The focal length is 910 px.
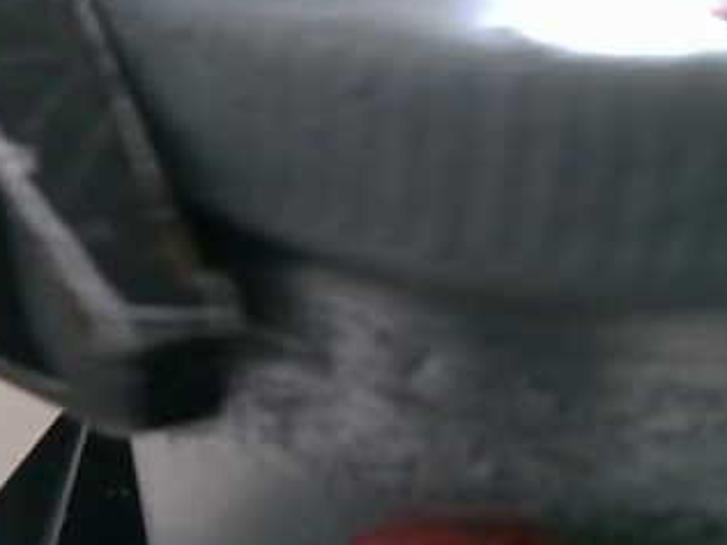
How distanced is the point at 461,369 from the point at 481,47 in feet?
0.062

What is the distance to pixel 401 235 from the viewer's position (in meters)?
0.050

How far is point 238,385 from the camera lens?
0.058 meters

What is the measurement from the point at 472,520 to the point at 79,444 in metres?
0.032

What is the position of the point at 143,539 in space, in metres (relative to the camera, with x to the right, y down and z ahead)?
(-0.015, 0.019, 0.063)

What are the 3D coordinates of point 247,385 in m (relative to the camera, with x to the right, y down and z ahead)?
(-0.007, 0.007, 0.058)

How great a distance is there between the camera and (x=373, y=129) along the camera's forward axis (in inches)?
1.90

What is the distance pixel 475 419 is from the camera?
0.055 m

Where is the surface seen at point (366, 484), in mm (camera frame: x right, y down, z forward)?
(0, 13, 57)

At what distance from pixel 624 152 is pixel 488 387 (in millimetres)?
16

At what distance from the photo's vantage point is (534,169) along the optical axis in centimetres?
4.7

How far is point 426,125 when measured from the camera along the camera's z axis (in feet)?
0.155

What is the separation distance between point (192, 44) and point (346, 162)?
0.011 m

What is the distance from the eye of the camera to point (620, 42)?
0.157 feet

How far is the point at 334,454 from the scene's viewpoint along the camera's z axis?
5.7cm

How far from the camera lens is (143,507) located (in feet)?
0.198
